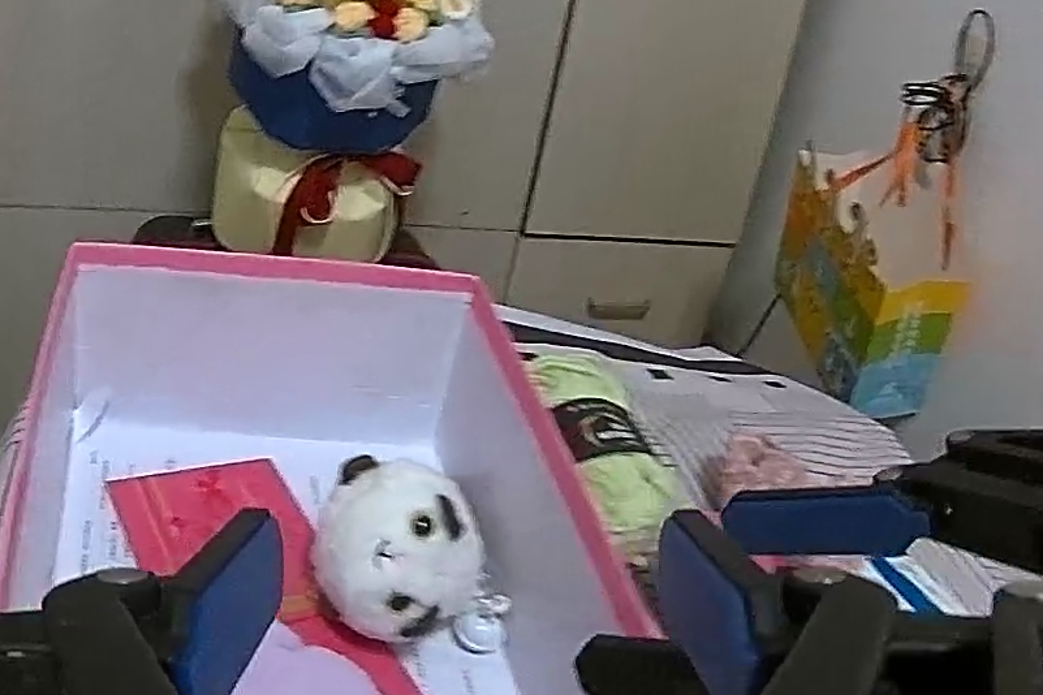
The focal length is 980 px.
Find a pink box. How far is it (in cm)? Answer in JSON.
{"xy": [172, 359], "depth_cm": 47.8}
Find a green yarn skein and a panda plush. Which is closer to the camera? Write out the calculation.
Green yarn skein: pixel (634, 488), depth: about 45.8 cm
Panda plush: pixel (396, 542), depth: about 37.3 cm
Compare the depths: 37.3 < 45.8
Answer: panda plush
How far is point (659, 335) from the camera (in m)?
1.44
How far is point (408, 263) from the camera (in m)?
1.09
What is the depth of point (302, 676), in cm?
33.0
